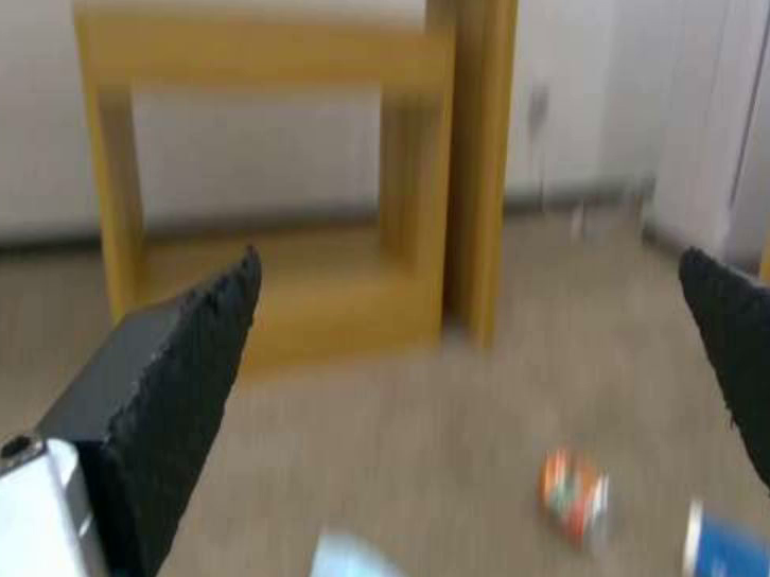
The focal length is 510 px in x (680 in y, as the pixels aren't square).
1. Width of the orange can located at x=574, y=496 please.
approximately 9.2 cm
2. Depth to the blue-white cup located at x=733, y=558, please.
approximately 61.9 cm
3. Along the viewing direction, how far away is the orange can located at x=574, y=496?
approximately 69.0 cm
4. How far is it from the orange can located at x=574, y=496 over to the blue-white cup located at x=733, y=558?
approximately 19.4 cm
